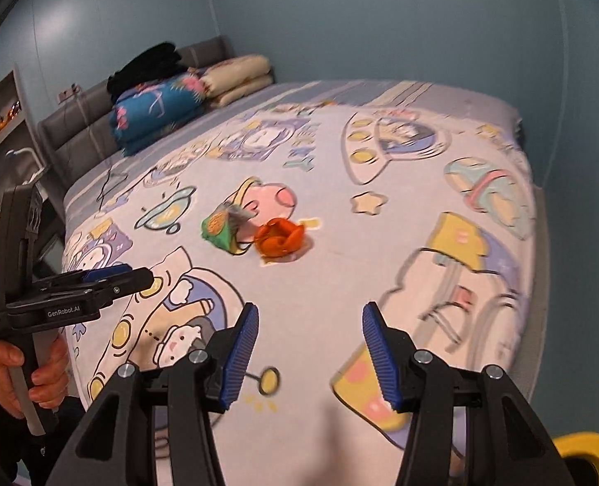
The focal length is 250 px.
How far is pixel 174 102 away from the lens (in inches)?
47.83

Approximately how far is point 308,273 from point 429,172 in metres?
0.25

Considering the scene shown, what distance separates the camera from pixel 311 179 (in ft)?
1.43

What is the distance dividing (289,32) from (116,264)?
6.207ft

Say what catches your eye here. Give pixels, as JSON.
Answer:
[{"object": "yellow-rimmed bin", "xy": [588, 453]}]

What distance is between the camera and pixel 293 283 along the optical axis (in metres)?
0.28

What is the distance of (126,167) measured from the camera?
108.2 centimetres

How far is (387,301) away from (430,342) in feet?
0.19

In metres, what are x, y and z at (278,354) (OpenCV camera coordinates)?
(-0.020, 0.102, 0.217)

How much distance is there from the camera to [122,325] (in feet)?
0.92

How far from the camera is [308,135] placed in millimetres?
590

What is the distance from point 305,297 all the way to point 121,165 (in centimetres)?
148.6

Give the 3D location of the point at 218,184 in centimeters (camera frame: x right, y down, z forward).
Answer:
(-17.5, -12.5, 51.6)

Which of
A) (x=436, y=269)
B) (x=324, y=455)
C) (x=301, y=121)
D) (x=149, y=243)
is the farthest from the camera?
(x=301, y=121)

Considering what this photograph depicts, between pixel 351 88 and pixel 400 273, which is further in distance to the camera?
pixel 351 88

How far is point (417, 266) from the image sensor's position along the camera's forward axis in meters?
0.24

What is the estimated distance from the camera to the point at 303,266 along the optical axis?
0.30 m

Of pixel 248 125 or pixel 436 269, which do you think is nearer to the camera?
pixel 436 269
